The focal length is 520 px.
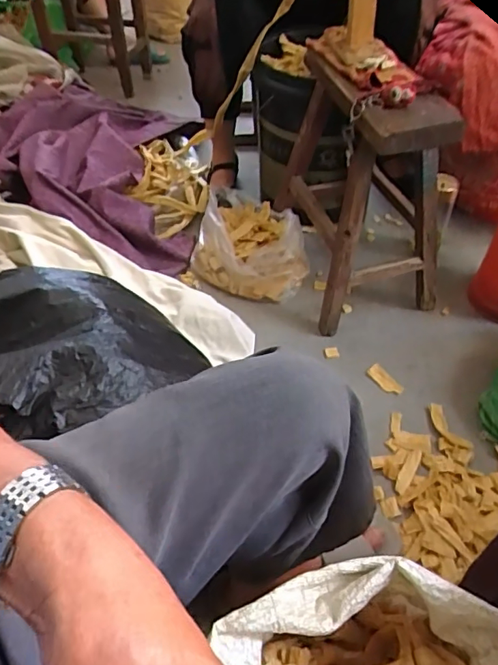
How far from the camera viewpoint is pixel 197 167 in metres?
1.480

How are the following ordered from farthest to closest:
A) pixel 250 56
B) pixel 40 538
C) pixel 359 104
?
pixel 250 56 > pixel 359 104 > pixel 40 538

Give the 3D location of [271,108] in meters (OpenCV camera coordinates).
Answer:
(0.050, -0.508, 1.183)

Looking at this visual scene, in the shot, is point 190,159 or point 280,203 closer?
point 280,203

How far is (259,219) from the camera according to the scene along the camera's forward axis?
1217 millimetres

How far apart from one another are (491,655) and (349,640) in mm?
143

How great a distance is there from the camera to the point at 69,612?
187mm

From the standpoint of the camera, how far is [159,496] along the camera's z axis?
1.137ft

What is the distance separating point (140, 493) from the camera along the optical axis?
0.345 metres

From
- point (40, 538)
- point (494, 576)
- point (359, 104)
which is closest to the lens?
point (40, 538)

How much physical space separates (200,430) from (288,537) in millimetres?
134

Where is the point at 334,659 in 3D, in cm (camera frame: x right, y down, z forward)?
(7.8, 29.9, 47.7)

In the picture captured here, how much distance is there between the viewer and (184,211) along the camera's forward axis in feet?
4.343

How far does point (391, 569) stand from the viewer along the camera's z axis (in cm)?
38.1

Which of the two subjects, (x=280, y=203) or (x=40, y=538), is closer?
(x=40, y=538)

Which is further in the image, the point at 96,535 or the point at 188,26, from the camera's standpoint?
the point at 188,26

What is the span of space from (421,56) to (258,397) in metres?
1.187

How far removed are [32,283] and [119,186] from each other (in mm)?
542

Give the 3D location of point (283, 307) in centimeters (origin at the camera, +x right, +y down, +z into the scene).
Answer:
(7.6, -5.5, 115.6)

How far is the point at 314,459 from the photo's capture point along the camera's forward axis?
377 millimetres

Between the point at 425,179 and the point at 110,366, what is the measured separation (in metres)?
0.688

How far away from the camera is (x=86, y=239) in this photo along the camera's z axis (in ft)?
3.761

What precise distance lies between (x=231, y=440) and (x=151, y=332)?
0.418 metres
